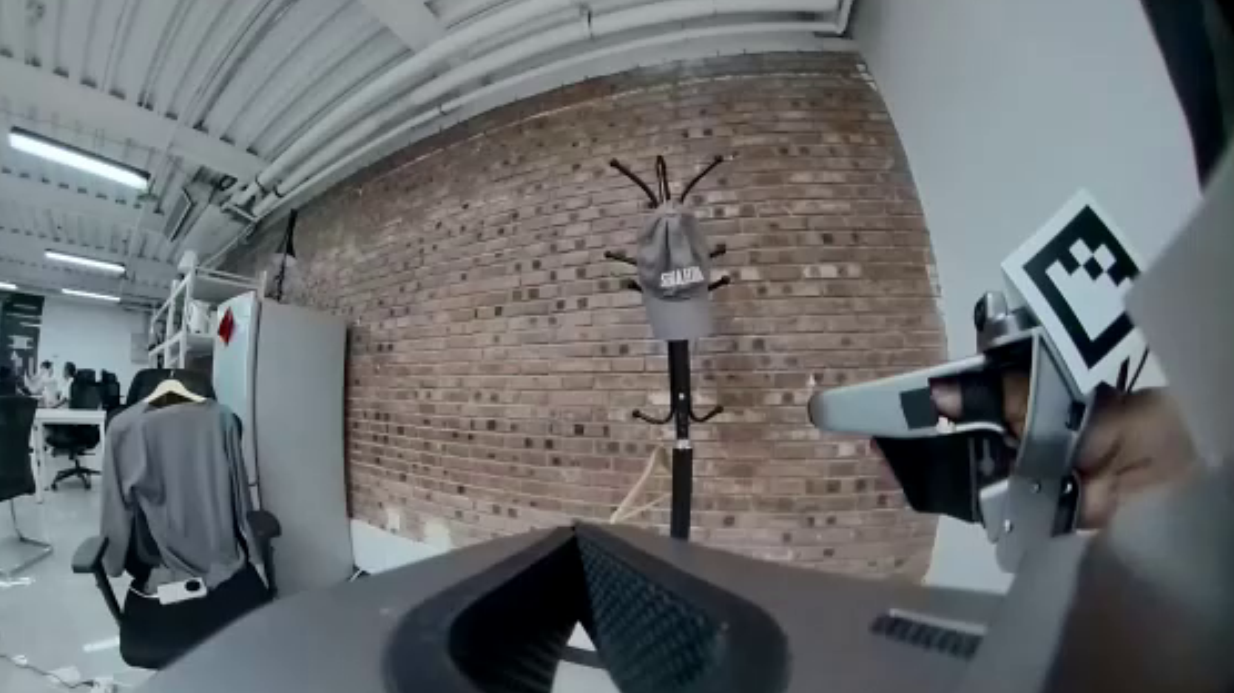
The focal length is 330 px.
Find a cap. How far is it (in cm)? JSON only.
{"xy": [671, 254], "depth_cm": 61.7}
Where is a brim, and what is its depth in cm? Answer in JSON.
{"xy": [686, 318], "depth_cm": 64.1}
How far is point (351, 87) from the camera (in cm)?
149.4
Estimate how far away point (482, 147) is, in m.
1.535
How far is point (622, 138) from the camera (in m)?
1.295
